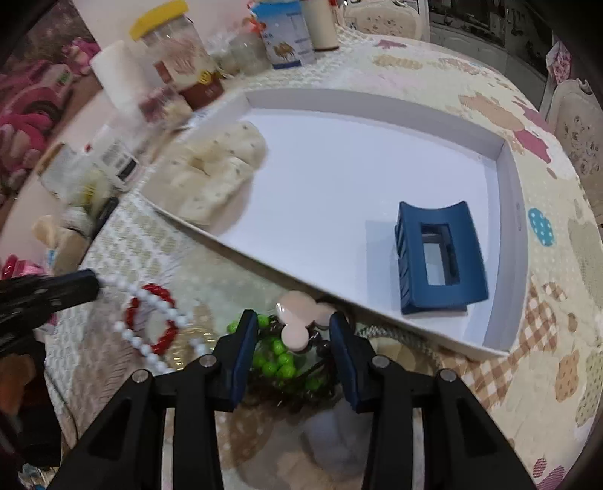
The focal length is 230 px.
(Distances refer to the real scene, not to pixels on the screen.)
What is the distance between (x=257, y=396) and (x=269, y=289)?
7.3 centimetres

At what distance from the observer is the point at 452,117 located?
0.514 ft

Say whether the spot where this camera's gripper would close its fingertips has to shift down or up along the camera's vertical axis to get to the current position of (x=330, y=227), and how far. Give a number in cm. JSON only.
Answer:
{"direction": "up", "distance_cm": 5.8}

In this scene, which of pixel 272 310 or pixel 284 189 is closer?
pixel 272 310

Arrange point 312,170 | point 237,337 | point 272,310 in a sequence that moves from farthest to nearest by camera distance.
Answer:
1. point 312,170
2. point 272,310
3. point 237,337

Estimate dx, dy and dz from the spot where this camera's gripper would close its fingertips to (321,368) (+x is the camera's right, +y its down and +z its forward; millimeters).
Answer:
(16, 26, -11)

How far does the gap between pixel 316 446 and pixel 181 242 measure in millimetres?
193

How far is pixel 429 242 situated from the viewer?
0.14 m

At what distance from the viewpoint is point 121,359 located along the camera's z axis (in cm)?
15.6

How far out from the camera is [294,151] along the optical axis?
212 mm

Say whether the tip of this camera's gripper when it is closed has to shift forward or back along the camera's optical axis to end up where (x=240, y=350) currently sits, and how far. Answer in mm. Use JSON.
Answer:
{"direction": "back", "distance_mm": 44}

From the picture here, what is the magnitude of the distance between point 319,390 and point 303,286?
0.219 ft

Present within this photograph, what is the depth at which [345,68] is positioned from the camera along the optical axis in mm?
315

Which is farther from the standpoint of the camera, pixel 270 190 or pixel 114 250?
pixel 114 250

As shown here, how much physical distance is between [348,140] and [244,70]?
0.41 meters

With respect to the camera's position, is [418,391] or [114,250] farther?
[114,250]

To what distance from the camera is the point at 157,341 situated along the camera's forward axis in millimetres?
152

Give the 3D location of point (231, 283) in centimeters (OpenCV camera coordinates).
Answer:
(-4.4, 1.9, 16.5)

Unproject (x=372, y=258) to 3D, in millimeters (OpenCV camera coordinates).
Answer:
(54, 0, 146)

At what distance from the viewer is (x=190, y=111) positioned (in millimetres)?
322

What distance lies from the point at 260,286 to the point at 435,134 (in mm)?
232

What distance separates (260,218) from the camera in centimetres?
18.2

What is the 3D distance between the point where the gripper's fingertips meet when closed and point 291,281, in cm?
3.2

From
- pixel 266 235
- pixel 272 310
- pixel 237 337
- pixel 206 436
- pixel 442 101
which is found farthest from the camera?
pixel 442 101

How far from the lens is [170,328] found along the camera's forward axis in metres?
0.16

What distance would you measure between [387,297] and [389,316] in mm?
36

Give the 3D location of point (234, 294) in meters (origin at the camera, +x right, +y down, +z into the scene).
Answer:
(-0.041, 0.027, 0.160)
